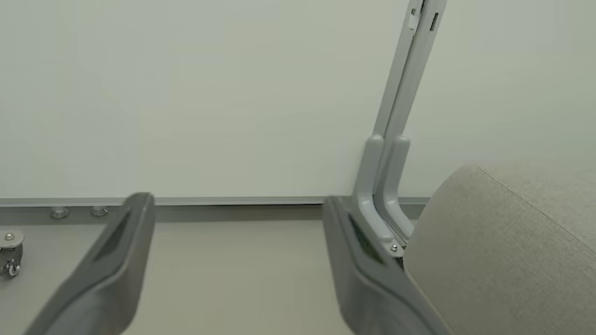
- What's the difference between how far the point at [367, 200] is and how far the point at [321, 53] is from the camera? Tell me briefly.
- Relative to the point at [321, 53], the point at [367, 200] is further back by 6.4 inches.
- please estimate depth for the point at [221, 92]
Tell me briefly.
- The point at [221, 92] appears at a camera distance of 32.1 inches.
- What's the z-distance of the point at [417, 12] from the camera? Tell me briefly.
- From the lens, the point at [417, 12] is about 34.6 inches away.
